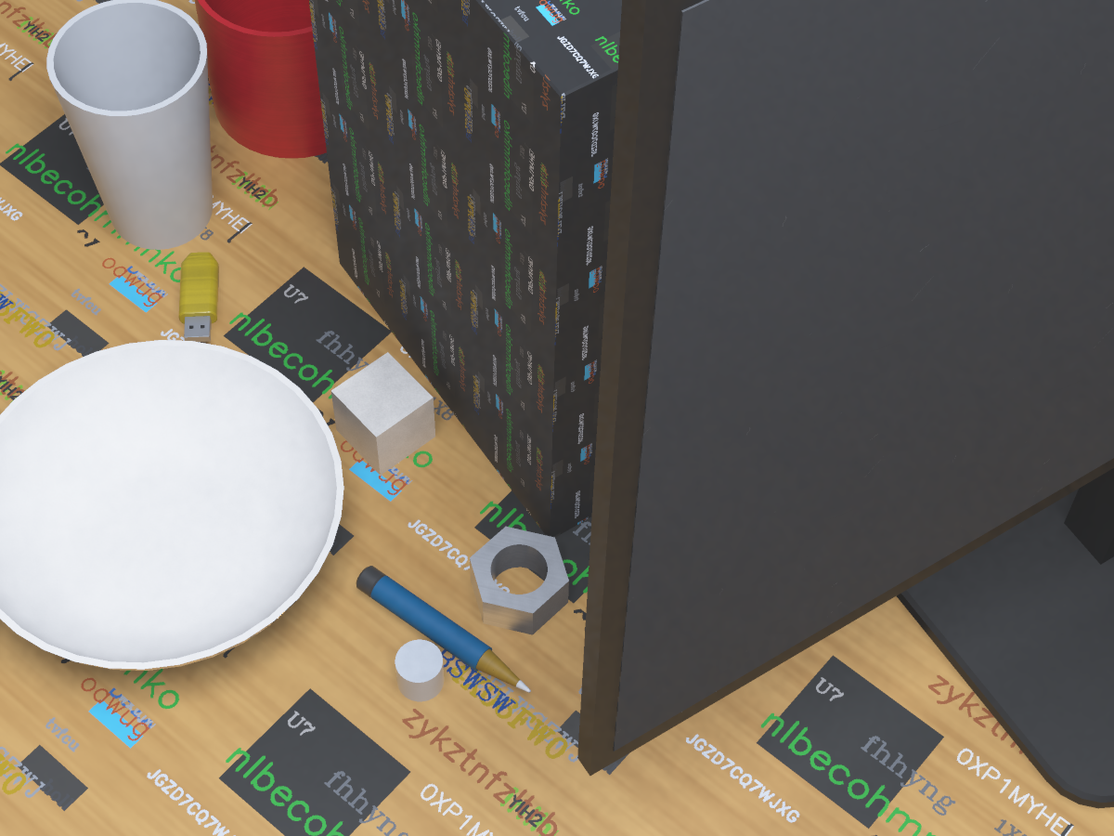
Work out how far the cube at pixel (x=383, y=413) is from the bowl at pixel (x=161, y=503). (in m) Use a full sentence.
Going straight from the cube at pixel (x=383, y=413) to the bowl at pixel (x=161, y=503) covers 0.108 m.
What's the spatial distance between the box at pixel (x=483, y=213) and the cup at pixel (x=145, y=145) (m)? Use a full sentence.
The segment joining the box at pixel (x=483, y=213) and the cup at pixel (x=145, y=145) has a length of 0.214 m.
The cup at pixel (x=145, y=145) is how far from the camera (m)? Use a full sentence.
The camera's distance to the cup at pixel (x=145, y=145) comes out to 0.945 m.
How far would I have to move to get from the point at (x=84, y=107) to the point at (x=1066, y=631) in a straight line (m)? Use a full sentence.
distance from the point at (x=84, y=107) to the point at (x=1066, y=631) is roughly 0.487 m
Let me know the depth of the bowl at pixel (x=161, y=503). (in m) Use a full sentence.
From where the picture was taken, the bowl at pixel (x=161, y=503) is about 0.939 m away.
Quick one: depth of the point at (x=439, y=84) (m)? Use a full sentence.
In camera coordinates, the point at (x=439, y=84) has a depth of 0.782 m.
